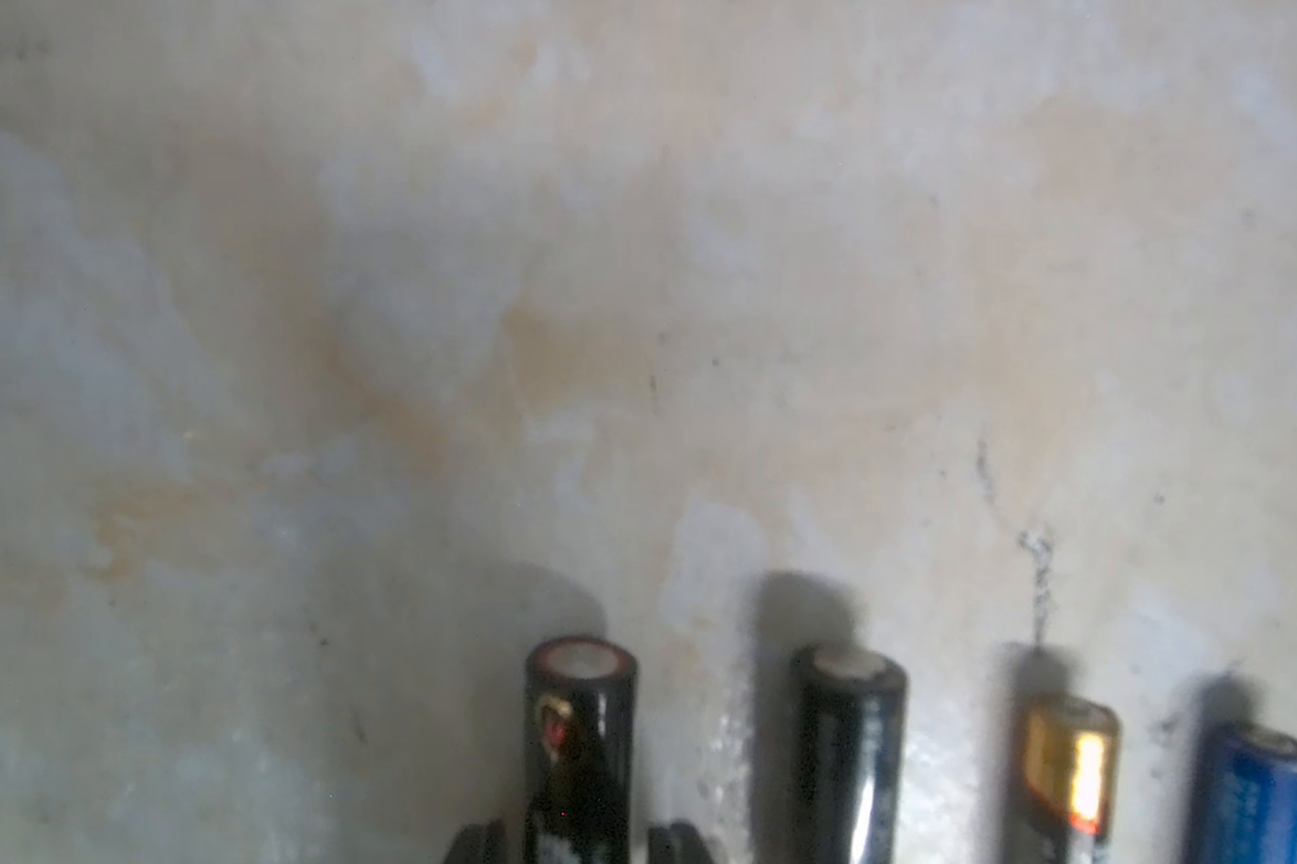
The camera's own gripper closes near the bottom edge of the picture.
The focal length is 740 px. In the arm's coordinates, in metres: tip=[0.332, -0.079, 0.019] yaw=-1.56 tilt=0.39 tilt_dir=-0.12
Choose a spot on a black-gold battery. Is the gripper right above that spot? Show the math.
Black-gold battery: pixel (581, 728)
Spot straight below the gripper: (600, 858)
Gap right in the picture ≈ -0.003 m
Gap up in the picture ≈ 0.020 m
Picture right, in the arm's axes = (cos(yaw), sin(yaw)) = (cos(-1.56), sin(-1.56)) = (0.011, -1.000)
Picture up, in the arm's axes = (-sin(yaw), cos(yaw)) = (1.000, 0.011)
Move = gap right × picture right + gap up × picture up = -0.003 × (0.011, -1.000) + 0.020 × (1.000, 0.011) = (0.020, 0.003) m
Target = tip + move = (0.332, -0.079) + (0.020, 0.003) = (0.352, -0.076) m
Distance to move = √(0.020² + 0.003²) = 0.02022 m
Lined up (within 0.02 m)? 0.02022 ≥ 0.02, so no
